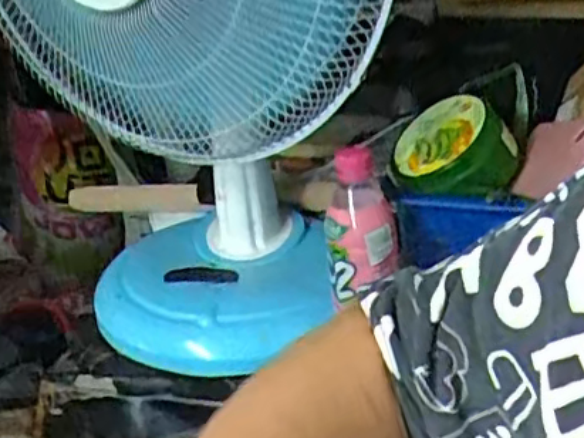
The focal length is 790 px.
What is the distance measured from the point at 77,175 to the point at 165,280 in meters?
1.267

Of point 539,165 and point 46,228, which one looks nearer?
point 539,165

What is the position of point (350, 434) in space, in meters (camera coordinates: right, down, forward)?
(0.024, 0.090, 0.330)

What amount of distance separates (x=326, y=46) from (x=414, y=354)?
30.0 cm

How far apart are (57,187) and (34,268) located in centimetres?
25.6

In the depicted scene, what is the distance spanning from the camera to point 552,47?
0.771m

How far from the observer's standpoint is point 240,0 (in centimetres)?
55.4

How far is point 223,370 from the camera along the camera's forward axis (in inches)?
28.82

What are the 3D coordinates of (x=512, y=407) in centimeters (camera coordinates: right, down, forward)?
(8.5, 7.3, 30.4)

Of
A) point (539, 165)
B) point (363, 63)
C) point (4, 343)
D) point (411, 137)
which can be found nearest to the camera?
point (363, 63)

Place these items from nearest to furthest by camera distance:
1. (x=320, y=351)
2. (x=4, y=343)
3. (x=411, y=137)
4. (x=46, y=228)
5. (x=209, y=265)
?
(x=320, y=351)
(x=411, y=137)
(x=209, y=265)
(x=4, y=343)
(x=46, y=228)

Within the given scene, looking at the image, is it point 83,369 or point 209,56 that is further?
point 83,369

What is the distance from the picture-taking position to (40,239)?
6.815 feet

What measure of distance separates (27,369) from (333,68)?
0.623 m

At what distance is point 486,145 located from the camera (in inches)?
26.64

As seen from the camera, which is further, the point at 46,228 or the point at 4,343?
the point at 46,228

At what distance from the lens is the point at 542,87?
2.526 ft

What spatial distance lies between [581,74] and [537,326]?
20.16 inches

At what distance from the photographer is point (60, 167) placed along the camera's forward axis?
1.994 metres

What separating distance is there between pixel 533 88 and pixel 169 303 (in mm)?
411

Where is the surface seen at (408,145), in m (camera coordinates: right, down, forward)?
(0.106, -0.067, 0.719)

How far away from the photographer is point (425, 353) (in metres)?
0.336

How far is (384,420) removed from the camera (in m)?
0.347
